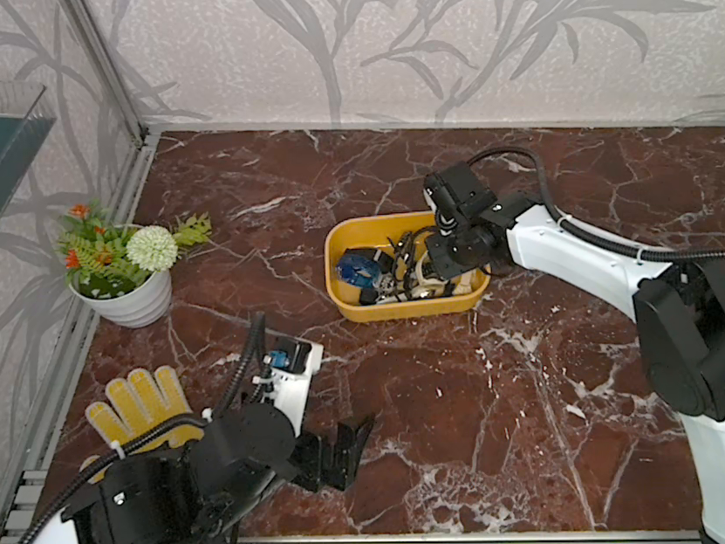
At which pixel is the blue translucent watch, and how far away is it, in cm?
(361, 267), 97.4 cm
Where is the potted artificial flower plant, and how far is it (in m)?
(124, 277), 0.901 m
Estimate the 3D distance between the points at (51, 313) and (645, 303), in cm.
90.1
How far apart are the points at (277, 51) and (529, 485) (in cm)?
79.9
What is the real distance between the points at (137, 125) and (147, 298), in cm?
46.1
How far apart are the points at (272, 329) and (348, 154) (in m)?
0.37
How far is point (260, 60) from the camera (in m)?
1.16
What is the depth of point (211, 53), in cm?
113.9
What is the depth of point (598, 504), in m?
0.81
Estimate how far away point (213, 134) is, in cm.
124.0
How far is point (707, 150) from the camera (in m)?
1.20
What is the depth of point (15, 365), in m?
0.91
